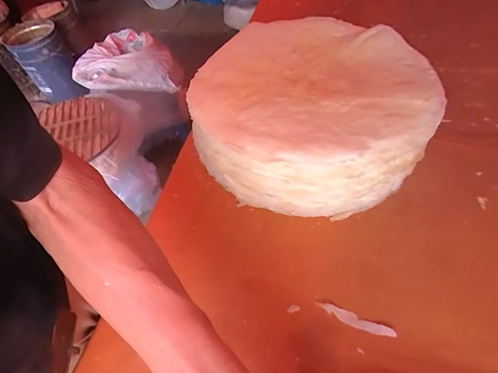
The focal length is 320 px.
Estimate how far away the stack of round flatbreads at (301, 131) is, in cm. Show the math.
Opposite edges: (186, 99), (447, 100)
Actual size ≈ 43.2 cm
Size in the image = √((447 − 186)² + (100 − 99)²) = 261 px
Depth = focal length × actual size / size in the image = 320 × 43.2 / 261 = 53.0 cm
